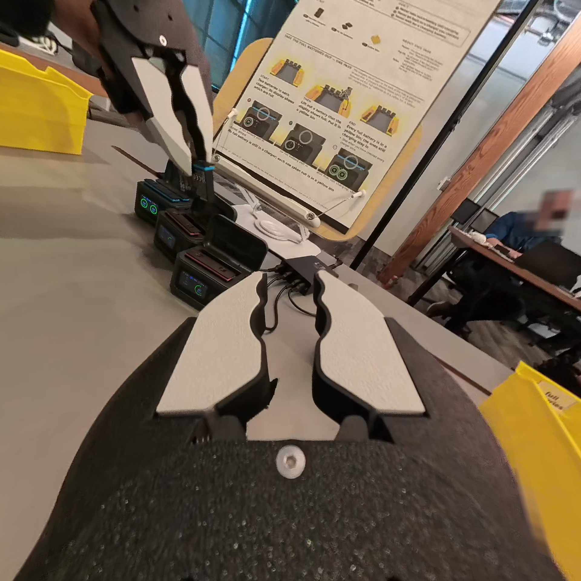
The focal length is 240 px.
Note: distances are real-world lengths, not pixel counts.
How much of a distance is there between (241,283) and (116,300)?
0.193 m

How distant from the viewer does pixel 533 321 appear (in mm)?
3456

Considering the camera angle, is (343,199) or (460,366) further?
(460,366)

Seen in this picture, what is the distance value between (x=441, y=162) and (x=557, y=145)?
142.0 centimetres

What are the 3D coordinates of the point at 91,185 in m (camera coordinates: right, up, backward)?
(-0.308, 0.162, -0.378)

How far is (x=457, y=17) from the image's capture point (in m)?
0.374

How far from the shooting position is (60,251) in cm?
25.4

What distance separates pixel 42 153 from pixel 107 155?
12.1 centimetres

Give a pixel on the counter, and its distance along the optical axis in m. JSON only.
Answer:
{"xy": [63, 283], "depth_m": 0.228}

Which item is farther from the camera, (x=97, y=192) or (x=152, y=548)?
(x=97, y=192)

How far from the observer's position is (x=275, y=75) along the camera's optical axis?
41.0 centimetres

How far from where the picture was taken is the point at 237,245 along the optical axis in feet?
0.943

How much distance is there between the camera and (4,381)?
155 millimetres

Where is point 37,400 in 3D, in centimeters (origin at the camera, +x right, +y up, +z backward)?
(-16.1, -7.0, -15.5)

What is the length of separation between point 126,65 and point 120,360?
0.778ft

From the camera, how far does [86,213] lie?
12.68 inches

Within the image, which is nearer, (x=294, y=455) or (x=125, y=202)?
(x=294, y=455)

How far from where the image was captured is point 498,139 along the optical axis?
6.400 feet
